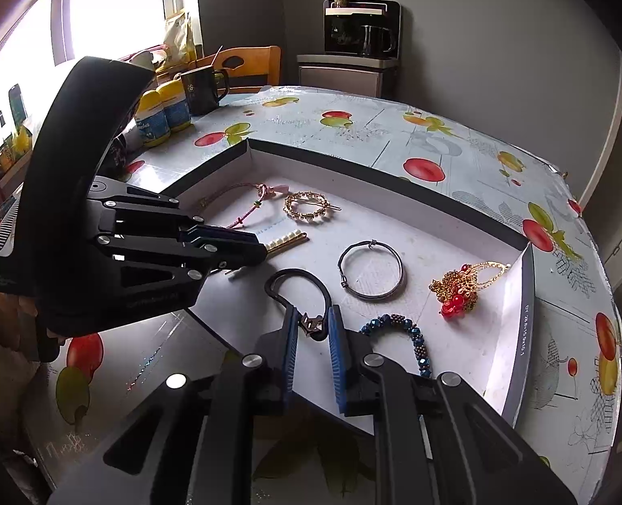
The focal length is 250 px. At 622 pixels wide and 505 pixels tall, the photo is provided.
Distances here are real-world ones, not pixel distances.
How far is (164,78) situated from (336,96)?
0.51 meters

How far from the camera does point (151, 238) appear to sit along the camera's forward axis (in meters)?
0.11

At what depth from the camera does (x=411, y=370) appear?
0.12m

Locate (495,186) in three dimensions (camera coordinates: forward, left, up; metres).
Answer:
(0.257, -0.245, 0.089)

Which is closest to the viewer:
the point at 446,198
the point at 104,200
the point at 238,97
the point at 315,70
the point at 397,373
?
the point at 397,373

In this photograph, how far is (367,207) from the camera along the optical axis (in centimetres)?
21.7

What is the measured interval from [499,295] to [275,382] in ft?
0.58

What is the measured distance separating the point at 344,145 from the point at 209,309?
26.7 cm

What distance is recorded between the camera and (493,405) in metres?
0.09

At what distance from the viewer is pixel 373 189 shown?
204mm

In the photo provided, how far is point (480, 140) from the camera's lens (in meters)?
0.36

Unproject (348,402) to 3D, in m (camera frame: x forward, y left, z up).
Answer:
(0.065, -0.011, -0.045)

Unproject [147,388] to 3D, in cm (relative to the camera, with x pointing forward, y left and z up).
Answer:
(11.8, 10.7, -8.8)

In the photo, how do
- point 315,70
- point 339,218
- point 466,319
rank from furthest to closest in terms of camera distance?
1. point 315,70
2. point 339,218
3. point 466,319

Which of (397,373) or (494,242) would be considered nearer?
(397,373)

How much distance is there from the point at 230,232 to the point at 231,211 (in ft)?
0.23

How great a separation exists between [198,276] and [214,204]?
0.465 feet

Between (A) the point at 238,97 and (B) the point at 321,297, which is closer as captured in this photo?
(B) the point at 321,297

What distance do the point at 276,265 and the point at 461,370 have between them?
14.6 centimetres

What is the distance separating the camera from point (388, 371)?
0.07 metres

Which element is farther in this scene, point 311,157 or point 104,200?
point 311,157

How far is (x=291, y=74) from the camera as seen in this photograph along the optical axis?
122.7 centimetres

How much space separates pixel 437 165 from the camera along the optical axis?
0.920ft
